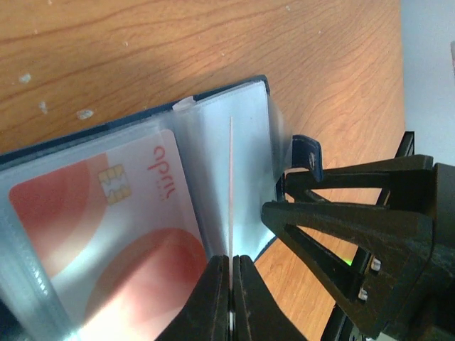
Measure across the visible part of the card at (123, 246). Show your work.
Actual size ≈ 5.5 cm
Endpoints: (48, 275), (196, 220)
Size in the image = sqrt((196 - 48)^2 + (275 - 220)^2) = 158 px
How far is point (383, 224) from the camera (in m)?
0.110
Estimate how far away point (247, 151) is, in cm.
14.3
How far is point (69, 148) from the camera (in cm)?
7.9
